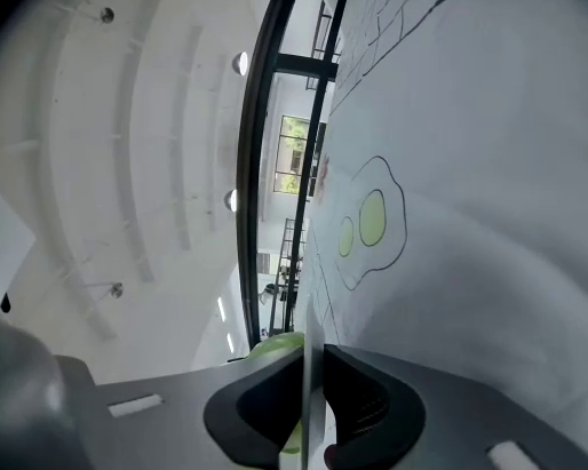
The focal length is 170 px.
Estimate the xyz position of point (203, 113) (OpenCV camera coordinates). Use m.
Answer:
(-2.092, -2.744, 3.430)

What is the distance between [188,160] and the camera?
3.470 m

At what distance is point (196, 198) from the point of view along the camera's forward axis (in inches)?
155.40

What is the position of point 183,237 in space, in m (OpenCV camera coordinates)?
(-2.533, 0.001, 3.741)

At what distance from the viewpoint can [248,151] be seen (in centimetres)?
55.9

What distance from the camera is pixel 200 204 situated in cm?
413.7

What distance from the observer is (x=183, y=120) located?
118.89 inches

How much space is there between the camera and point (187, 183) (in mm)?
3591

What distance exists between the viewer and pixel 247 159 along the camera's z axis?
56.8 centimetres

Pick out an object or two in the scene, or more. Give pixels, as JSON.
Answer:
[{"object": "vegetable", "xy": [275, 344]}]

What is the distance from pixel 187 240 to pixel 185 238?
7.5cm

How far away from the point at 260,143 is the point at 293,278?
0.547 metres

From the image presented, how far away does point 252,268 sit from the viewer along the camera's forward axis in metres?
0.725

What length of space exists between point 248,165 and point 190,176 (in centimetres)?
390.2

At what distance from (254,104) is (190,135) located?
3.929 meters
